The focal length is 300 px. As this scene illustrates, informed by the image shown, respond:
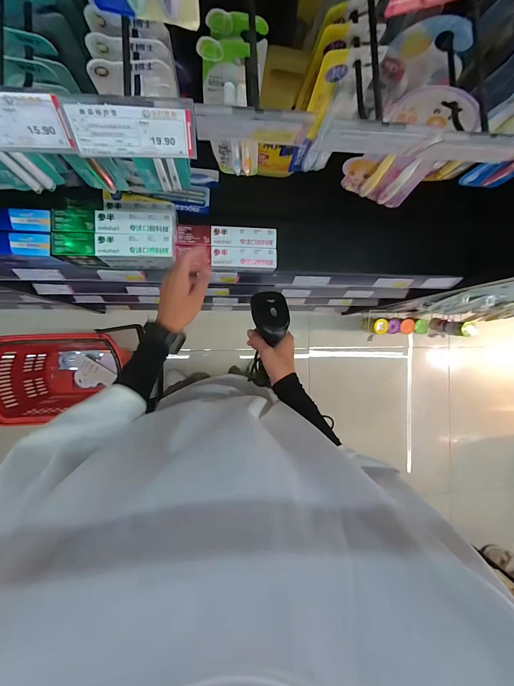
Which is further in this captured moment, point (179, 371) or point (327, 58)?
point (179, 371)

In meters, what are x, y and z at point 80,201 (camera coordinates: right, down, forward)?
(-0.450, -0.360, 0.774)

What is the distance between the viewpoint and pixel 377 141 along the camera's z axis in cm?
28.0

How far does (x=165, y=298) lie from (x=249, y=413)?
229 millimetres

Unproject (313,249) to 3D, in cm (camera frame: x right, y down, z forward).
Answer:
(14.1, -23.4, 76.5)

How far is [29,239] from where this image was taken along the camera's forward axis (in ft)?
1.88

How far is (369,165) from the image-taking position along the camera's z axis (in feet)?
1.49

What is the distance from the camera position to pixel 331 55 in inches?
12.09

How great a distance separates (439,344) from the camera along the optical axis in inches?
79.00

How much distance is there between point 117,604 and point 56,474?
0.616ft

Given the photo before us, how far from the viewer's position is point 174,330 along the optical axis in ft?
1.59

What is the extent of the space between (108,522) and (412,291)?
1017 mm

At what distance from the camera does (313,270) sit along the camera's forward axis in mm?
786

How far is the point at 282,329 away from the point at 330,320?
3.438 ft

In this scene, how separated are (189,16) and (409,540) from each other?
41.7 cm

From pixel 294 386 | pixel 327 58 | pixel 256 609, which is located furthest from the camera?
pixel 294 386

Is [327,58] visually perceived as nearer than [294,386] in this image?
Yes

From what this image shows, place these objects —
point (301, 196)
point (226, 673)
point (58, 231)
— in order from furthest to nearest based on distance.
1. point (301, 196)
2. point (58, 231)
3. point (226, 673)

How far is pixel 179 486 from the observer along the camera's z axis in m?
0.29

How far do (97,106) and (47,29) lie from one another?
0.486 feet

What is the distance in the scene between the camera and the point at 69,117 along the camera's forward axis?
24.1cm

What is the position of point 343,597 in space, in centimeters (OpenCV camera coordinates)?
(5.8, 16.9, 20.3)

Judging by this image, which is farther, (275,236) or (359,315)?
(359,315)
